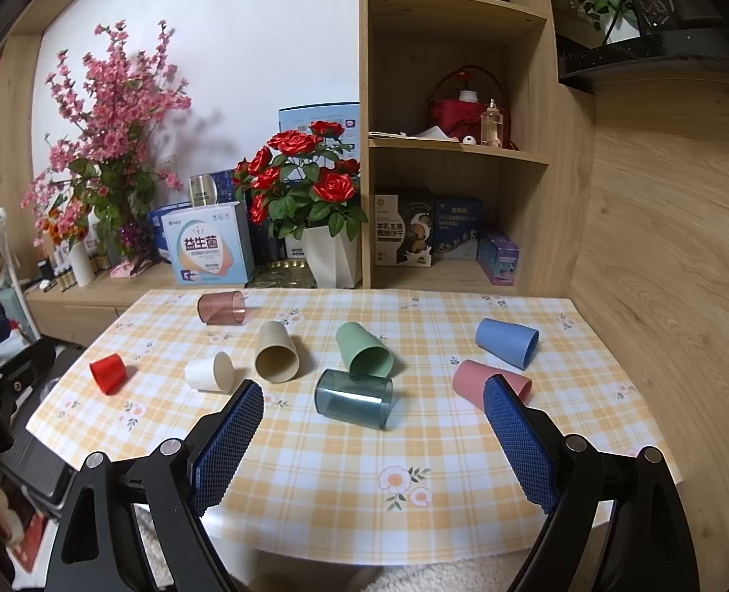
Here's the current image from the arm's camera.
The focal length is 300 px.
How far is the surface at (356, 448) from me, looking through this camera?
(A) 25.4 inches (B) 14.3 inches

B

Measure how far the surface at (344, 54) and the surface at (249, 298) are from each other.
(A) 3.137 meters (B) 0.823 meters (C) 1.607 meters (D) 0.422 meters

B

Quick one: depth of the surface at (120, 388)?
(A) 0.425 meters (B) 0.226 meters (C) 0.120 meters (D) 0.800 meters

A

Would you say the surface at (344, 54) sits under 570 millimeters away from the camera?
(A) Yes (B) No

B

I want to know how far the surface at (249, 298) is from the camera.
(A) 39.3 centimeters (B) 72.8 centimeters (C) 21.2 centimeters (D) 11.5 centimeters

B

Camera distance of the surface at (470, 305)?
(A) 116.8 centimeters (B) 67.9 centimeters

B

